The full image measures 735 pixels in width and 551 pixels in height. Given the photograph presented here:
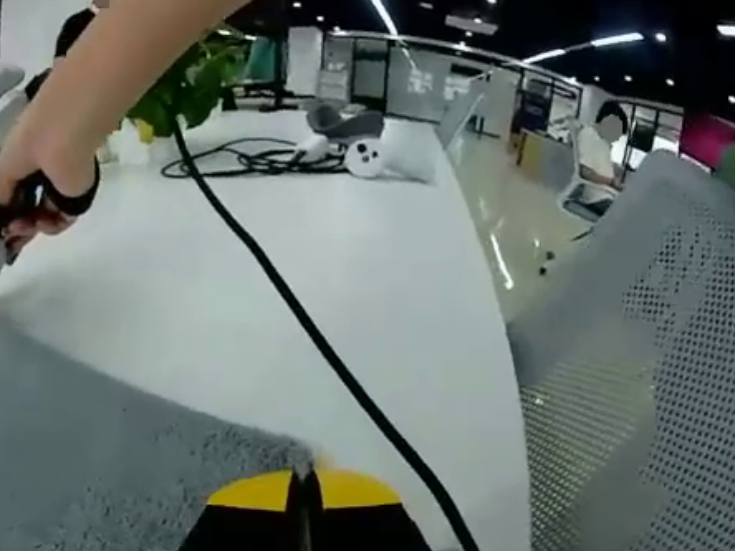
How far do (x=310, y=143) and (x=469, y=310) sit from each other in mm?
410

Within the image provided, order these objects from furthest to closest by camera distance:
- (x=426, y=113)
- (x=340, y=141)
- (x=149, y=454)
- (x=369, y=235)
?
(x=426, y=113)
(x=340, y=141)
(x=369, y=235)
(x=149, y=454)

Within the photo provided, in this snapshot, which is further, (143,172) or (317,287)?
(143,172)

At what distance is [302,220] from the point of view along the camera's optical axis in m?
0.341

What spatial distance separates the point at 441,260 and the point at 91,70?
0.288 m

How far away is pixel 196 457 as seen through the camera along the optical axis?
4.39 inches

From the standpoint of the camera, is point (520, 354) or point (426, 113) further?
point (426, 113)

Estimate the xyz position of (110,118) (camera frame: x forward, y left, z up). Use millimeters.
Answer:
(125, 121, 82)

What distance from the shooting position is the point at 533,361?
0.196m

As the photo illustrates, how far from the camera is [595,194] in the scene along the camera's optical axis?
1.756m

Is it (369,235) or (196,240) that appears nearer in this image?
(196,240)

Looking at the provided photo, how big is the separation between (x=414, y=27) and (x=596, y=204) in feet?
16.861

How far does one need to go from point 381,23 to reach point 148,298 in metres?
6.584

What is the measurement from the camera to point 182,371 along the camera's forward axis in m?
0.158

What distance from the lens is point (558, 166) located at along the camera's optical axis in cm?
484.0

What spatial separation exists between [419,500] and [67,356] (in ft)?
0.670

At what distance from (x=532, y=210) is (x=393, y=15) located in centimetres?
424.4

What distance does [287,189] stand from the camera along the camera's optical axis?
42.9 centimetres

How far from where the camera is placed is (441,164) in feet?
2.288

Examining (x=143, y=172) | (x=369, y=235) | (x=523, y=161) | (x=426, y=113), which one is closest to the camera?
(x=369, y=235)

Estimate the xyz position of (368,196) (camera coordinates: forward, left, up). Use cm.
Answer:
(43.8, -0.2, 10.0)

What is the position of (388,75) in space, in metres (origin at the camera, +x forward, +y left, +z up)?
(5.622, -0.483, 3.624)

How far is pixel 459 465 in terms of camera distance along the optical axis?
5.38 inches
